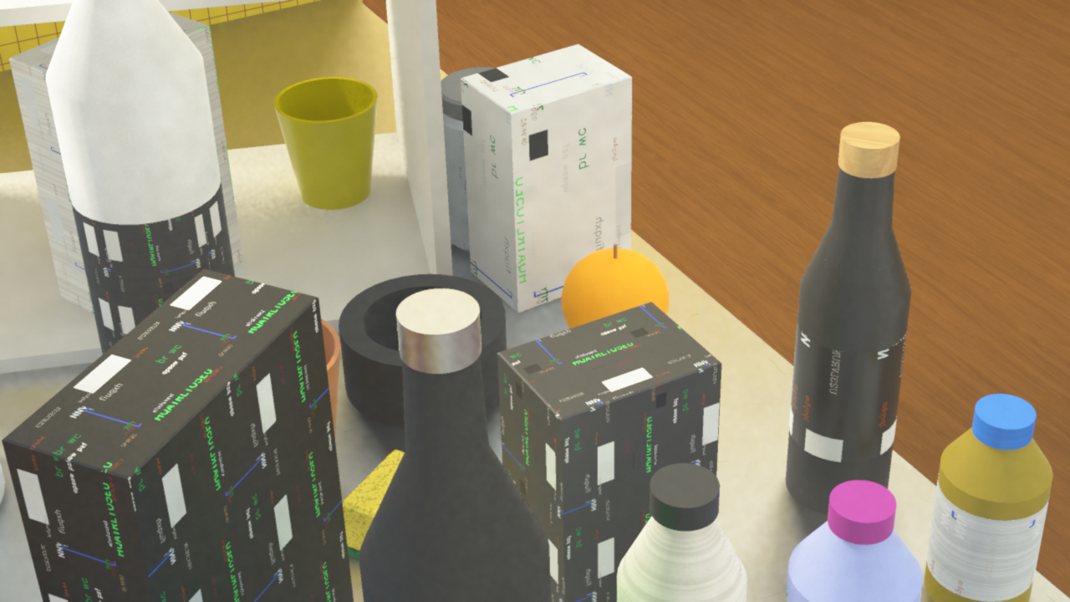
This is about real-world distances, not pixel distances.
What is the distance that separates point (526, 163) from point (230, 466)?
41.5 centimetres

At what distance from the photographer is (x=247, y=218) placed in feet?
4.041

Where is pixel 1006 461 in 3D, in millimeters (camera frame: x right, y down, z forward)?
(238, 81, 829)

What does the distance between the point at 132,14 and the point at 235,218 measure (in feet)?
0.915

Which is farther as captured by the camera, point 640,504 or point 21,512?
point 640,504

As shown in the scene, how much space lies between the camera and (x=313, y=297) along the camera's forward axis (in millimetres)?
754

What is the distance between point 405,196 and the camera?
1.255 metres

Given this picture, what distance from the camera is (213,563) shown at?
72.0 centimetres

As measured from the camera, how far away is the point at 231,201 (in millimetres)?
1150

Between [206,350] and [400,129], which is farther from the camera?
[400,129]

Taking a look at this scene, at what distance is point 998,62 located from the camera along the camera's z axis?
286.8 centimetres

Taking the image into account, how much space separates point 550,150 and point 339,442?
0.779 ft

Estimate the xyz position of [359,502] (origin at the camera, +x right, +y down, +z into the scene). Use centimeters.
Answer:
(-9.7, 11.1, 90.9)

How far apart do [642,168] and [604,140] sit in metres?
1.481

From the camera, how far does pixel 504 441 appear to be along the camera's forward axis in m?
0.848

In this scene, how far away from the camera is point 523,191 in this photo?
3.562 ft

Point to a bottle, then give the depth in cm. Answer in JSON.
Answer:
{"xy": [989, 507], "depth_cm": 83.2}

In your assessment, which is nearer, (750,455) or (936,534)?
(936,534)
